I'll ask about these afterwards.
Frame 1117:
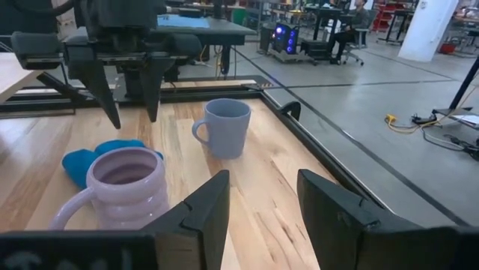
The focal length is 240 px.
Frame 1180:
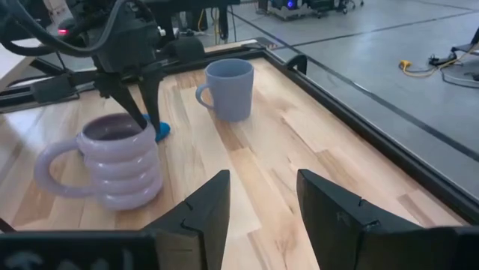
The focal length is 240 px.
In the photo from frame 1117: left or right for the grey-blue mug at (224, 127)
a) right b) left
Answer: b
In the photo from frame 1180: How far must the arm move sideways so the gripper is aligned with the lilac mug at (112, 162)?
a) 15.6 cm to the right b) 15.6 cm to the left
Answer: b
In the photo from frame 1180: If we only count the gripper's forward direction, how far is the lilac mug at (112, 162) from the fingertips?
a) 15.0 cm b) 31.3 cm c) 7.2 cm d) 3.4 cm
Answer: a
